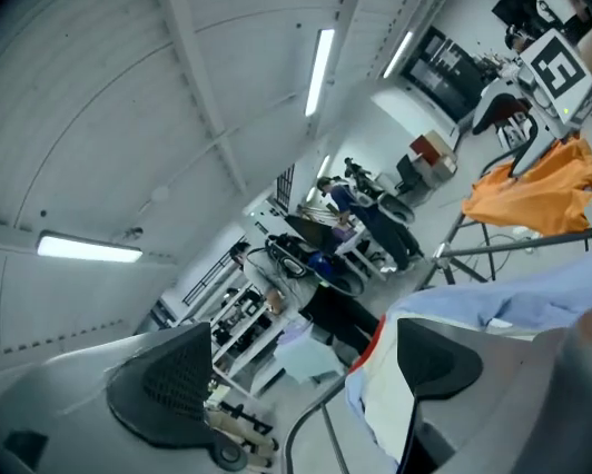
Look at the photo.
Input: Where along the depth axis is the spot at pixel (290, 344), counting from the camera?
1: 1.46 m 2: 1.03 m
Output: 1: 1.46 m
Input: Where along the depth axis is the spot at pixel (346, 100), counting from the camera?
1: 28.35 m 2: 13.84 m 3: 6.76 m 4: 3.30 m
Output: 4: 3.30 m
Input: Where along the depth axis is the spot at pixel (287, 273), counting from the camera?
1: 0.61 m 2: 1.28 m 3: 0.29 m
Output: 2: 1.28 m
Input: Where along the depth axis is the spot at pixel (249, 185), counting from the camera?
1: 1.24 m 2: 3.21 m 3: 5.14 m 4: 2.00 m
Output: 2: 3.21 m
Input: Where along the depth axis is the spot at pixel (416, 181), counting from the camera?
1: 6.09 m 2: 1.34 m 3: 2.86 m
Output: 3: 2.86 m
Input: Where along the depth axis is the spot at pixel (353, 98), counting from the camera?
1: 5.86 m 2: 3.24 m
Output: 2: 3.24 m
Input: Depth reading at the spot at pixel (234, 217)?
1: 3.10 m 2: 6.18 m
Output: 1: 3.10 m
